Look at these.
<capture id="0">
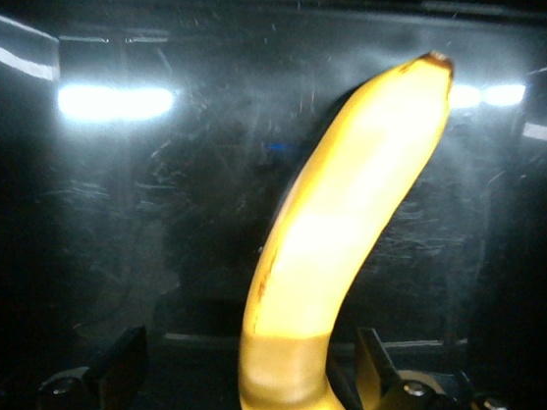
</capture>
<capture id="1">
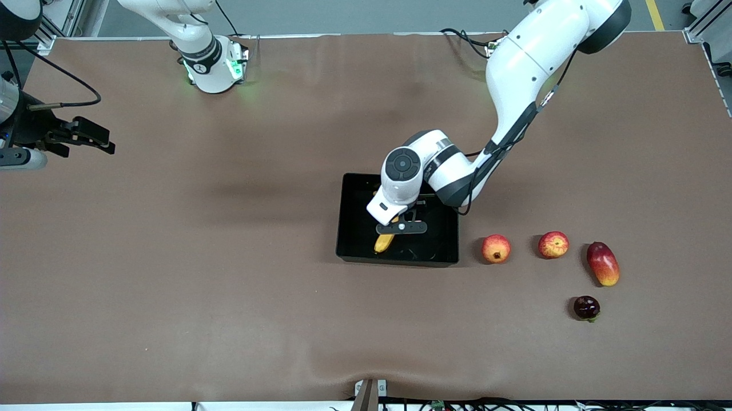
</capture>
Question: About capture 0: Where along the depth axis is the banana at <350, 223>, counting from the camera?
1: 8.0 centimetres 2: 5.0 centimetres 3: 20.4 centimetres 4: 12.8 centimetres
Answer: 4

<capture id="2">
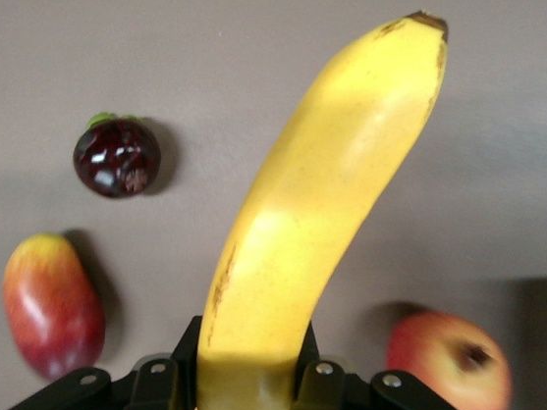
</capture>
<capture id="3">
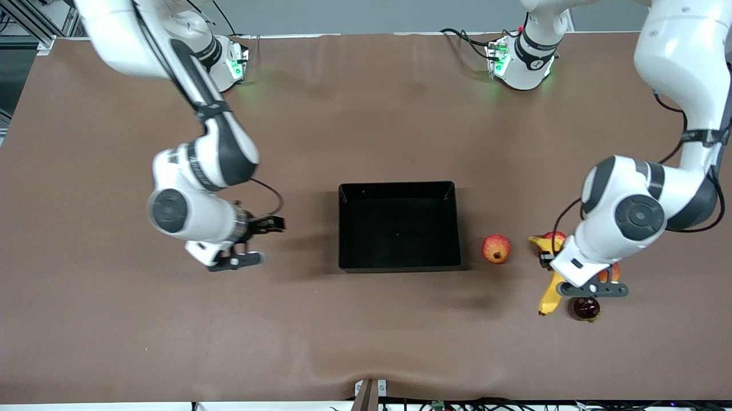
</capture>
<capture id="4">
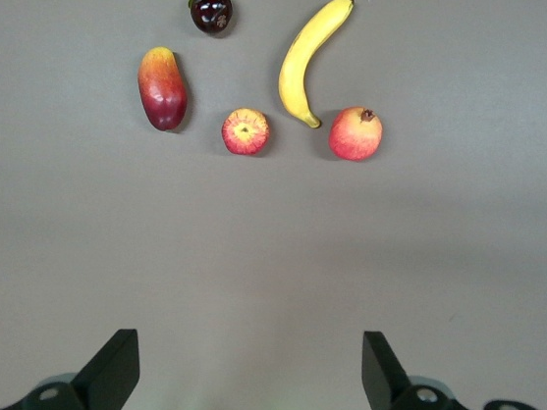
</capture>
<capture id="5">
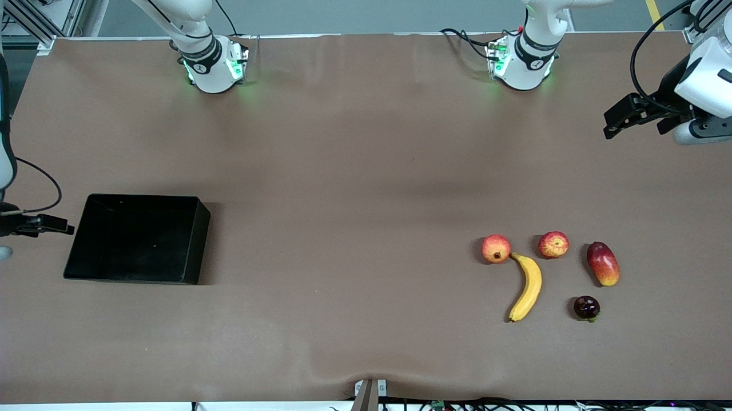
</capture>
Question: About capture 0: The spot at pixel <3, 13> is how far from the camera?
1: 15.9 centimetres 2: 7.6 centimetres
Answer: 1

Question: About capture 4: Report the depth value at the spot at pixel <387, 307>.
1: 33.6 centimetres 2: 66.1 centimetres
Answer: 2

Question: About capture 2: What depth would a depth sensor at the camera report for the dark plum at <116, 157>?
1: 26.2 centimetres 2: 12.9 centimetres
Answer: 1

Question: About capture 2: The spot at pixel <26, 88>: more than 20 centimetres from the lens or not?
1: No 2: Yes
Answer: 2

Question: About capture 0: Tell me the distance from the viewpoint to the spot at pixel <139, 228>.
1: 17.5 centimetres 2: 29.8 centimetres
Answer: 1

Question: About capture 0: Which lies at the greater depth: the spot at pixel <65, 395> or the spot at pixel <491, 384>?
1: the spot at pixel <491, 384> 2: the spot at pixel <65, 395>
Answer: 1

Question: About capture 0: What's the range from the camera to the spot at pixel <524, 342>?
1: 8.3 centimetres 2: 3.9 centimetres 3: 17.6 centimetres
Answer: 3

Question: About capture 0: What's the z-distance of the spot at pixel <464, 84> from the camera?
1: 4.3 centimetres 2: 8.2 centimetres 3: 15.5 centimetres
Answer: 3

